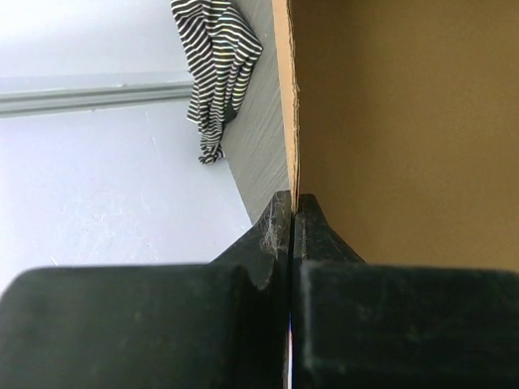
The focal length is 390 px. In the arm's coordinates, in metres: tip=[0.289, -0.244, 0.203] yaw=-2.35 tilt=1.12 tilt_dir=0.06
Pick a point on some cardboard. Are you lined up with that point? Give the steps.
Cardboard: pixel (447, 121)
Going straight down, the gripper lands at: (461, 159)
Error right in the image ≈ -0.007 m
Error up in the image ≈ 0.020 m
Image right, in the arm's axes = (cos(yaw), sin(yaw)) = (cos(-2.35), sin(-2.35)) = (-0.703, -0.711)
Image up, in the arm's axes = (-sin(yaw), cos(yaw)) = (0.711, -0.703)
Move = error right * image right + error up * image up = -0.007 * (-0.703, -0.711) + 0.020 * (0.711, -0.703) = (0.019, -0.009) m
Target = tip + move = (0.289, -0.244) + (0.019, -0.009) = (0.308, -0.253) m
Length of the move = sqrt(0.019^2 + (-0.009)^2) = 0.021 m
Lined up (within 0.02 m)? 0.021 >= 0.02, so no
